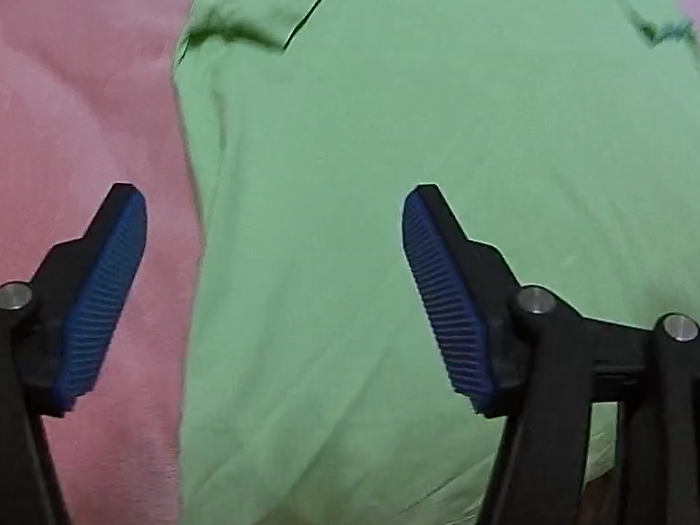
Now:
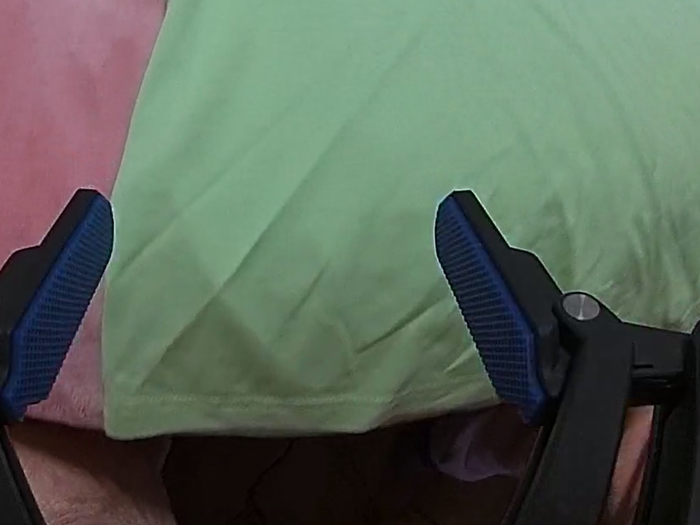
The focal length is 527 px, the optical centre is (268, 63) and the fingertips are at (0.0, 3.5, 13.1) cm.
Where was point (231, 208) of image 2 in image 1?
[289, 433]
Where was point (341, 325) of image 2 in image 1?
[383, 503]
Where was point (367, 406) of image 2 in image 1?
out of view
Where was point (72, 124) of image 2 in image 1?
[127, 355]
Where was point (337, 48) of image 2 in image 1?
[374, 262]
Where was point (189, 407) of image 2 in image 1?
out of view
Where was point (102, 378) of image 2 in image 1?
out of view
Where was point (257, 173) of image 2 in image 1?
[309, 403]
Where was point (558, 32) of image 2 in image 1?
[576, 202]
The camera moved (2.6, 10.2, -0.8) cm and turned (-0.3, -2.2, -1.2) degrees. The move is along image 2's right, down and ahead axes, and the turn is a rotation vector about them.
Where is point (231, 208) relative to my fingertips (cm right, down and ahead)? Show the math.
In image 1: (289, 433)
Lens distortion: too large to triangulate
Estimated depth ≈ 19.1 cm
Right of the camera ≈ -1.4 cm
Down from the camera ≈ 5.4 cm
From the fingertips = (right, down, depth) − fingertips = (-1.4, 5.4, 19.1) − (0.0, 3.5, 13.1) = (-1.4, 1.9, 6.0) cm
If I closed now, would that point be between the fingertips? no
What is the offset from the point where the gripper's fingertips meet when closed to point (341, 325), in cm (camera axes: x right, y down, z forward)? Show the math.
In image 1: (383, 503)
Lens distortion: too large to triangulate
Estimated depth ≈ 17.8 cm
Right of the camera ≈ 2.7 cm
Down from the camera ≈ 9.8 cm
From the fingertips = (right, down, depth) − fingertips = (2.7, 9.8, 17.8) − (0.0, 3.5, 13.1) = (2.7, 6.3, 4.7) cm
If I closed now, would that point be between the fingertips? no
